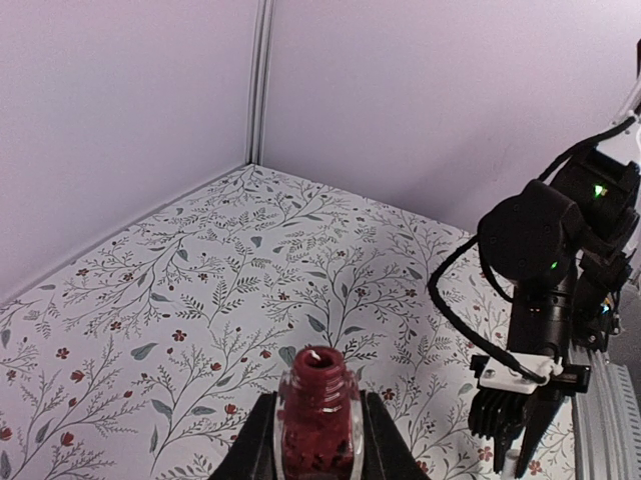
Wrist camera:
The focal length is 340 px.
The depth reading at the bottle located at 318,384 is seven centimetres.
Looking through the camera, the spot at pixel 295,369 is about eight centimetres away.
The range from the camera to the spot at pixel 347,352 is thirty-seven centimetres.
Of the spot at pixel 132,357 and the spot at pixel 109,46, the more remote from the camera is the spot at pixel 109,46.
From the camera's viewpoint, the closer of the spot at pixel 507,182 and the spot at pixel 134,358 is the spot at pixel 134,358.
